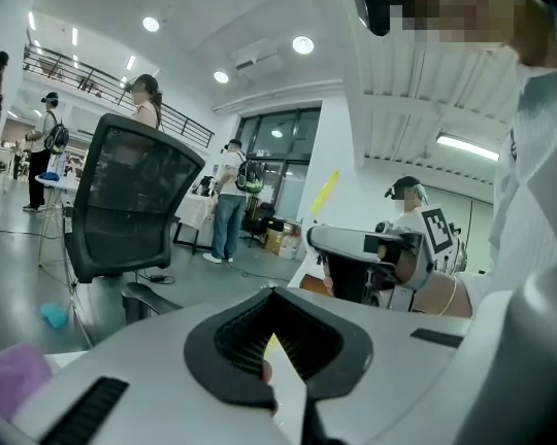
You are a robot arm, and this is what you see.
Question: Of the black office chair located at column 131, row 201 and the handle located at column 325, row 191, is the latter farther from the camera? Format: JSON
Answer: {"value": false}

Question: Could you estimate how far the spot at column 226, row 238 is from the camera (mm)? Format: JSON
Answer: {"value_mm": 1992}

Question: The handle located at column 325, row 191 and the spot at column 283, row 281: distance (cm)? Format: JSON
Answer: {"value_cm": 192.8}

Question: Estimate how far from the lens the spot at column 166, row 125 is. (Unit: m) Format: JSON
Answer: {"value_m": 3.957}

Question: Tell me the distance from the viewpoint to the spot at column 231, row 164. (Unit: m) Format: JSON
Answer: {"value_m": 1.787}

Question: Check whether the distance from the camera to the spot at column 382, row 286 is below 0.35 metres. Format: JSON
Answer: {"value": true}

